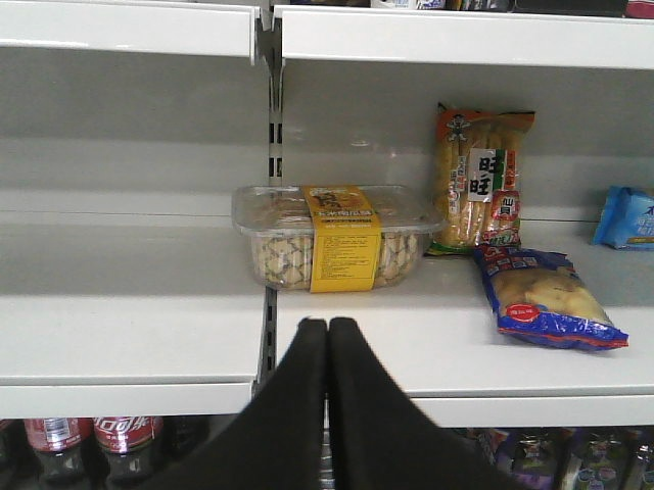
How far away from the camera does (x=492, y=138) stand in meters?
0.67

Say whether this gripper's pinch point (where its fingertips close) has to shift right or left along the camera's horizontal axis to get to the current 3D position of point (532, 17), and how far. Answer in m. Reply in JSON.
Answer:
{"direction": "right", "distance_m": 0.126}

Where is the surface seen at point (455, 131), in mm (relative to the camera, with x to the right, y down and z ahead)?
(168, -131, 666)

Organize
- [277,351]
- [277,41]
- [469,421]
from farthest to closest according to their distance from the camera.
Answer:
[277,351] → [469,421] → [277,41]

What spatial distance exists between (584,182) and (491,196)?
18.9cm

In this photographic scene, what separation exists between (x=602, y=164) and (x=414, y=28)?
1.839 feet

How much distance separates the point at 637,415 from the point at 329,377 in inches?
18.18

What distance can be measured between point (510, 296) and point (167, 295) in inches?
14.57

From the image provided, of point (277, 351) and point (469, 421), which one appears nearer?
point (469, 421)

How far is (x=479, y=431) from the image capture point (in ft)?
2.17

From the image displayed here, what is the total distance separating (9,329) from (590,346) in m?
0.55

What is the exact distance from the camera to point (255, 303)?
554 millimetres

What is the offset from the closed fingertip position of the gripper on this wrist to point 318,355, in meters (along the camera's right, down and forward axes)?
(-0.002, -0.006, -0.025)

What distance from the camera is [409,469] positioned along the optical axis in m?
0.06

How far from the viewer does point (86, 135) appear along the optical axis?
68.6cm

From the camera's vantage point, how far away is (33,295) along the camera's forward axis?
1.805 feet

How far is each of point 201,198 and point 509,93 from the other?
45.5 cm

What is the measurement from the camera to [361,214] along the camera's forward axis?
552mm

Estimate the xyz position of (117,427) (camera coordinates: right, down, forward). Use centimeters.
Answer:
(-24.8, 23.2, 59.8)

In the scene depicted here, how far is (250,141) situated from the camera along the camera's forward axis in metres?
0.70

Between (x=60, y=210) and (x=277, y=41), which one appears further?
(x=60, y=210)

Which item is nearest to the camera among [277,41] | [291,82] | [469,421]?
[277,41]

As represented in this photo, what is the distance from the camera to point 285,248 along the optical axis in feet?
1.78

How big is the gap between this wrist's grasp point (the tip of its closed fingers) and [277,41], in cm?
24.9

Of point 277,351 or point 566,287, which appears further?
point 566,287

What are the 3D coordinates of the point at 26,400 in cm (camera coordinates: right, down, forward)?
(-25.0, 14.1, 42.1)

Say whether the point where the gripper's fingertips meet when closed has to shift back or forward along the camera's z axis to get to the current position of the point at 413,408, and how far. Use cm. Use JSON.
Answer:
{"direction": "back", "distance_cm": 4.2}
